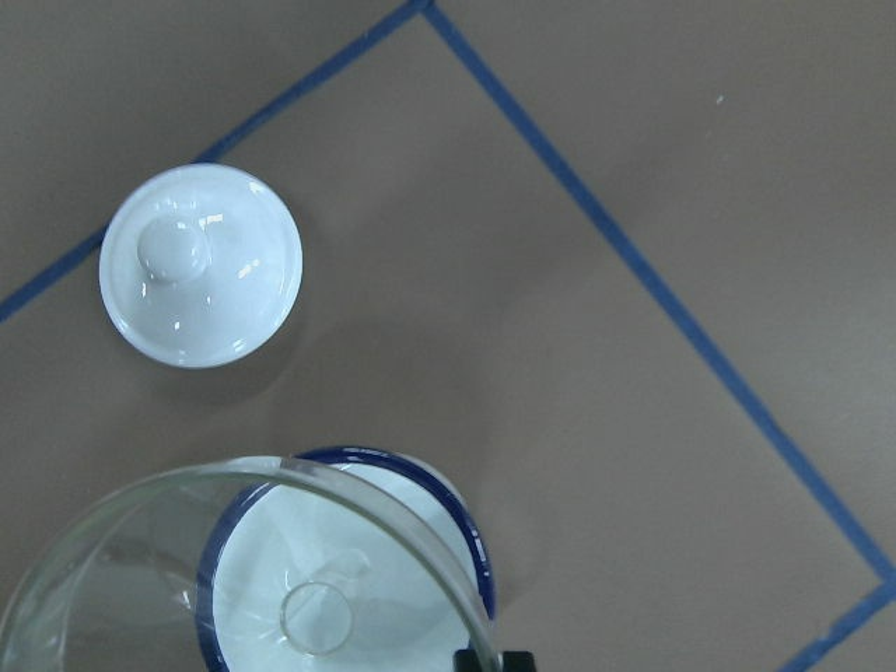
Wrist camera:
(1) Tell me how wide the lid at pixel <200, 255> is. (in millimeters) Just the number.
Solution: 102
